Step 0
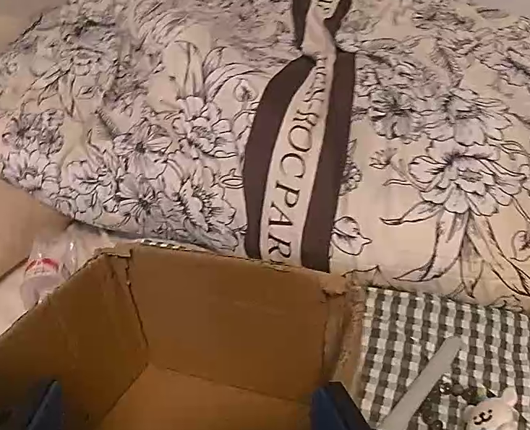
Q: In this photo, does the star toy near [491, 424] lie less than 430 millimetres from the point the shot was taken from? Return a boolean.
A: true
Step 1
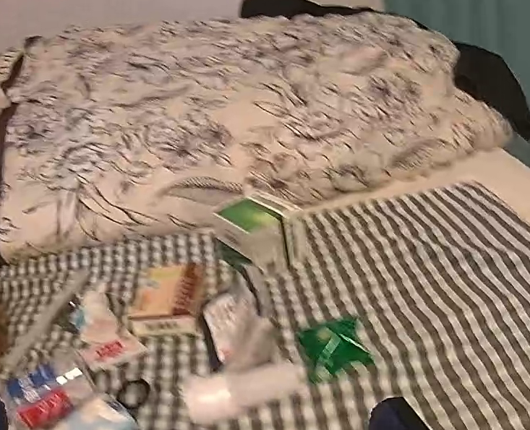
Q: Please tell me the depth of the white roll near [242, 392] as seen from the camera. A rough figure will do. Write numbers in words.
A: three hundred forty-eight millimetres
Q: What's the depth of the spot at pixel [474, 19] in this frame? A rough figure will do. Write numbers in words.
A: one thousand three hundred three millimetres
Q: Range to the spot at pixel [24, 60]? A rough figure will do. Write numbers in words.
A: nine hundred six millimetres
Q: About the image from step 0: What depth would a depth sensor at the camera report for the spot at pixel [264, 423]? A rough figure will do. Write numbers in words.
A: three hundred fifty-nine millimetres
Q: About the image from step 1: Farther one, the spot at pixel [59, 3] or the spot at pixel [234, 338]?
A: the spot at pixel [59, 3]
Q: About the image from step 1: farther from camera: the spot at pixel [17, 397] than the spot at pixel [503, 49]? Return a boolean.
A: false
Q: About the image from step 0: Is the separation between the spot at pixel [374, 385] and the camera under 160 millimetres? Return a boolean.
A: false
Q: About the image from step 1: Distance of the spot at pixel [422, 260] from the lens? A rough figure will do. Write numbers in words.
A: five hundred eleven millimetres
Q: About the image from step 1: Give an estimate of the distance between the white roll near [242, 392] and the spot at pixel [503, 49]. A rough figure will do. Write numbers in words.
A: one thousand five hundred twenty-three millimetres
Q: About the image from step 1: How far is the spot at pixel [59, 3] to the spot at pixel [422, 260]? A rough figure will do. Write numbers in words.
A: one thousand three hundred nineteen millimetres
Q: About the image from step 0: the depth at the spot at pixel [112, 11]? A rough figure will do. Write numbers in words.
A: eight hundred twenty-four millimetres
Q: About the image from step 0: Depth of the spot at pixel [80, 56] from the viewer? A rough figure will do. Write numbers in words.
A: seven hundred fifty-six millimetres
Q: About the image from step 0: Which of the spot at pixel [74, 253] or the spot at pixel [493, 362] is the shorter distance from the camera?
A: the spot at pixel [493, 362]
